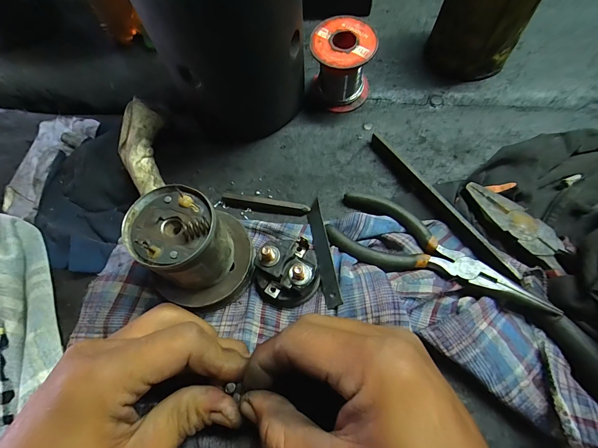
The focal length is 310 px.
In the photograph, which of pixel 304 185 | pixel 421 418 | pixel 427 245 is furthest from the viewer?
pixel 304 185

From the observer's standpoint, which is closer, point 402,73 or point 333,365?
point 333,365

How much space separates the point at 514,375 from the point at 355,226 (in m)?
0.133

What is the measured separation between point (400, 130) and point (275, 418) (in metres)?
0.241

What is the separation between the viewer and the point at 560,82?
0.295 m

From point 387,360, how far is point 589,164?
10.19 inches

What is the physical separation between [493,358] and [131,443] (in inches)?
7.97

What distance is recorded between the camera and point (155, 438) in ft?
0.516

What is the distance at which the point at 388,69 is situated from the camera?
306mm

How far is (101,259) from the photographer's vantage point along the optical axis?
243mm

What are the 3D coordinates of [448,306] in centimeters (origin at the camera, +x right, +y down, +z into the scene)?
(9.8, 5.4, 20.6)

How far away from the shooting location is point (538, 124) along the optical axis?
277mm

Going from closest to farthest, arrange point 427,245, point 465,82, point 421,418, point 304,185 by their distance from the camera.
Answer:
point 421,418
point 427,245
point 304,185
point 465,82

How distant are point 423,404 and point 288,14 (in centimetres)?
22.3

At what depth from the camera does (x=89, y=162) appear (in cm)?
25.5

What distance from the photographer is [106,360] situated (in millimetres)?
142

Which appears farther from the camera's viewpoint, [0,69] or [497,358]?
[0,69]

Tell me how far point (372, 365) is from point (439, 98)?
259 mm

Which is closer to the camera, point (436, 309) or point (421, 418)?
point (421, 418)

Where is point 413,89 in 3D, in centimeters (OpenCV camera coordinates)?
(10.8, -12.7, 29.6)

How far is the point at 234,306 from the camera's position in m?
0.229

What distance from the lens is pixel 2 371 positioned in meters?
0.200

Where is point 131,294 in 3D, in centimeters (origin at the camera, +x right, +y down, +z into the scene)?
(-12.0, 5.0, 22.5)
